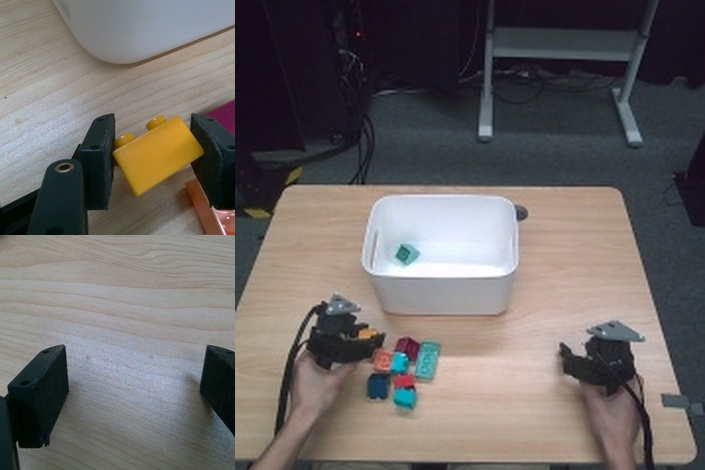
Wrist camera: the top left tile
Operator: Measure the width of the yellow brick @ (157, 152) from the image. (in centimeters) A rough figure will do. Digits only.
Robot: 2
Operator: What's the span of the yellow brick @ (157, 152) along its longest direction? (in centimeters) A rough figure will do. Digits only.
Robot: 3
